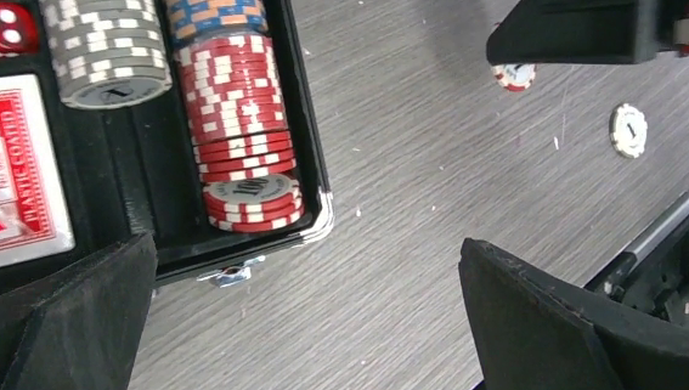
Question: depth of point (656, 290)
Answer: Looks like 38.8 centimetres.

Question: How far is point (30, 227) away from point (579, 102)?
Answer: roughly 33.8 centimetres

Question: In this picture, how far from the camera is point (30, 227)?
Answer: Looks like 18.0 centimetres.

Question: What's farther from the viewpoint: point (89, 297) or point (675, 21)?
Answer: Point (675, 21) is the farther one.

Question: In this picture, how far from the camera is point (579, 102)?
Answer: Depth: 36.7 centimetres.

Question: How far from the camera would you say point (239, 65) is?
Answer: 19.7 centimetres from the camera.

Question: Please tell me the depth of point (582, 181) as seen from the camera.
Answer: Maybe 36.6 centimetres.

